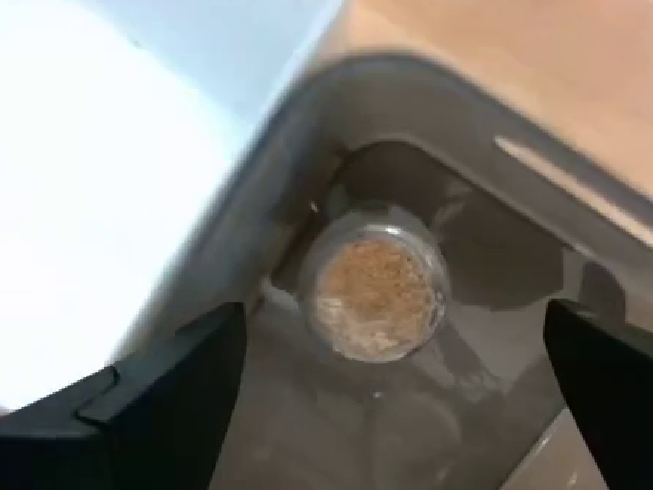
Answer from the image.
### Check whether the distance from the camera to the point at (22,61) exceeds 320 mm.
nope

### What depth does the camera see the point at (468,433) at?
187 mm

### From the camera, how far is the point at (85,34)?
183 mm

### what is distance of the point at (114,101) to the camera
184 mm

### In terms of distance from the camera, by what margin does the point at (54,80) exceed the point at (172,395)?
110 mm

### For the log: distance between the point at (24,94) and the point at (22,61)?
12 mm

